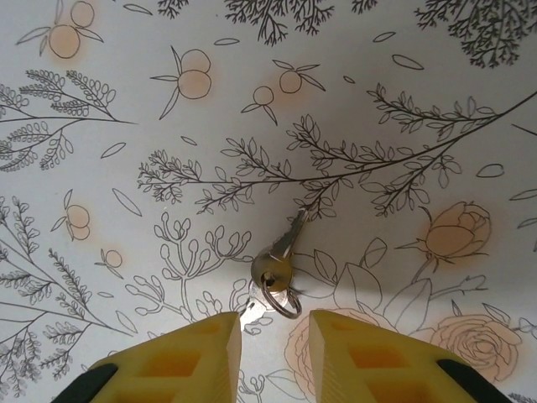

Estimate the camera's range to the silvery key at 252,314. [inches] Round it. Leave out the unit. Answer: 4
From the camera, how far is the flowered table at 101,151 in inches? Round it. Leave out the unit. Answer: 4
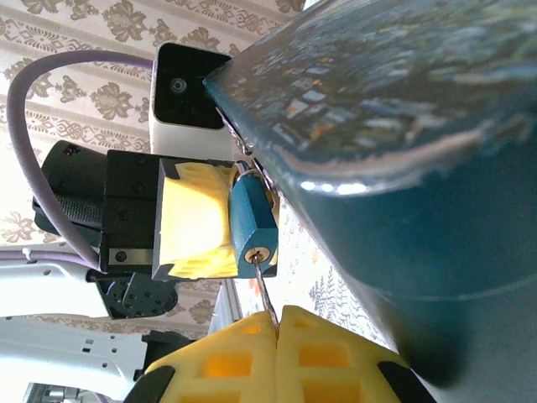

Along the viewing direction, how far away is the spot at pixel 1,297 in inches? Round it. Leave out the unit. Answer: 9
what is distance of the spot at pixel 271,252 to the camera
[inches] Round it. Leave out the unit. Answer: 4
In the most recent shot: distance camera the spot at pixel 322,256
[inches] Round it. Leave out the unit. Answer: 13
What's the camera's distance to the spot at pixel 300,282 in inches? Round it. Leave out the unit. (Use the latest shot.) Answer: 14
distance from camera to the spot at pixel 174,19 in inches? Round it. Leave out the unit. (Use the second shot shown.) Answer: 23
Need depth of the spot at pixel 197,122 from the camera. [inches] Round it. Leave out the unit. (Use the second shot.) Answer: 7
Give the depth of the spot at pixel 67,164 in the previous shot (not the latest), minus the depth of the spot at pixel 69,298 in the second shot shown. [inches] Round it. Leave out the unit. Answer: -5
